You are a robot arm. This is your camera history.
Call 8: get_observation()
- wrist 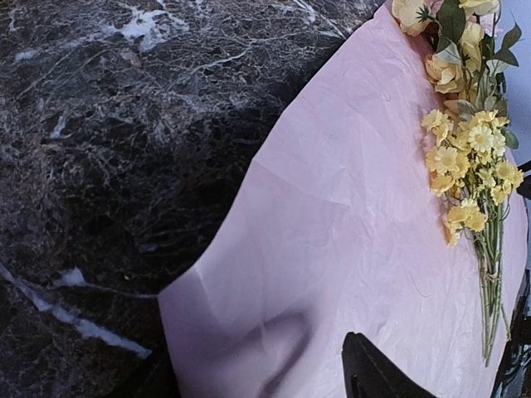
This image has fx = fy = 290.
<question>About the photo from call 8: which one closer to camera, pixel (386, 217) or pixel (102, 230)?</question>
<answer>pixel (102, 230)</answer>
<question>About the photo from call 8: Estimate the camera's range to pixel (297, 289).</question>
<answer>11.8cm</answer>
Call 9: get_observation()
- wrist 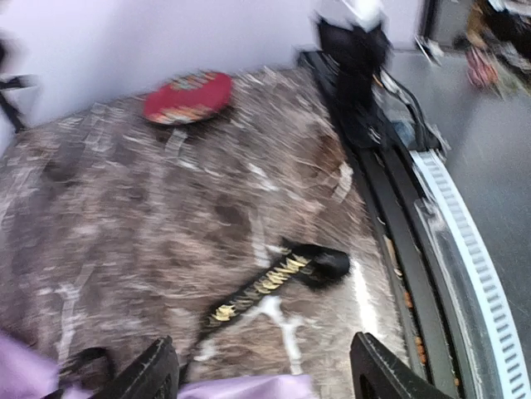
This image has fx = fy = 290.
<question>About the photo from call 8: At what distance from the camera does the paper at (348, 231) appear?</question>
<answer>14.4cm</answer>
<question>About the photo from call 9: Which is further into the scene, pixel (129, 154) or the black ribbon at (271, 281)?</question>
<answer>pixel (129, 154)</answer>
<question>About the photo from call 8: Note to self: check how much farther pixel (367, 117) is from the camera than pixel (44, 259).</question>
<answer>9.3cm</answer>
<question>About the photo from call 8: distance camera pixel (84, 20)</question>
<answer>9.4cm</answer>
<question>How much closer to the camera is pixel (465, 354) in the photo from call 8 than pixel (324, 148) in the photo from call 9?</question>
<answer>12.9cm</answer>
